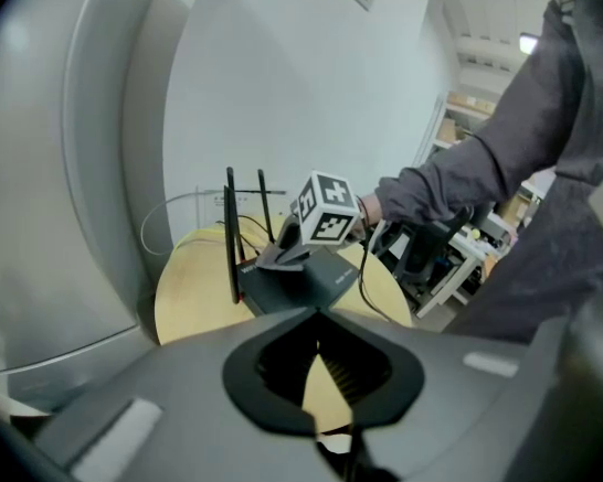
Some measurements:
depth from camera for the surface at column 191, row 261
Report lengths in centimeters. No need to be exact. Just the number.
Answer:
34
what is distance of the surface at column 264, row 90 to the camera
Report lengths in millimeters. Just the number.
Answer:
365
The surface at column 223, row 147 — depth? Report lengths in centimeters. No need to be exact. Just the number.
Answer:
41
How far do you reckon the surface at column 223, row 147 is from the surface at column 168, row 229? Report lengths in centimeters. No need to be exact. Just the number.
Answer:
31
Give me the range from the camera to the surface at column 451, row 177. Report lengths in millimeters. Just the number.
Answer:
186
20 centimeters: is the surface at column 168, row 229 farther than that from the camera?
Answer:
Yes.
